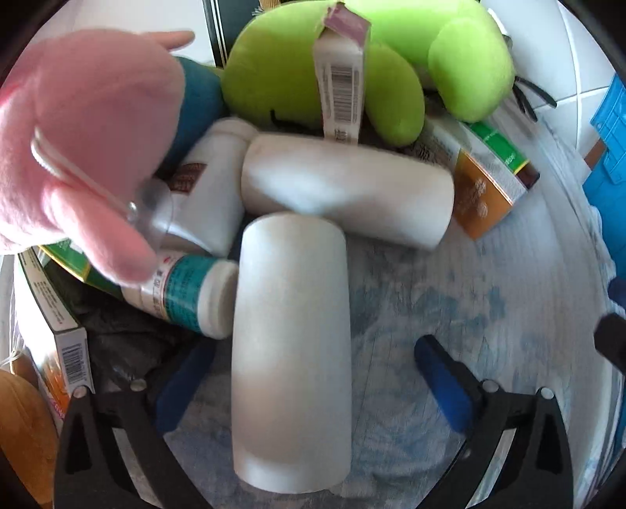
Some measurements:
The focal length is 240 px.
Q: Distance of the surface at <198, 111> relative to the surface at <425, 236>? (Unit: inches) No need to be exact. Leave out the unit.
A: 5
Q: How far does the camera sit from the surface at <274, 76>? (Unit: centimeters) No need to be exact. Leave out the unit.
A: 10
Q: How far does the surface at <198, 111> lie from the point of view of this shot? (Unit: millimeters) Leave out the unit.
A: 95
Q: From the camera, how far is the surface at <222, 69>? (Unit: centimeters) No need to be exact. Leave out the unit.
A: 10
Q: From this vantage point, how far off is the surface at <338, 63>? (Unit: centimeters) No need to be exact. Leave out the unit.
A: 6
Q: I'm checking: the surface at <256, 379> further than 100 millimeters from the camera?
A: No
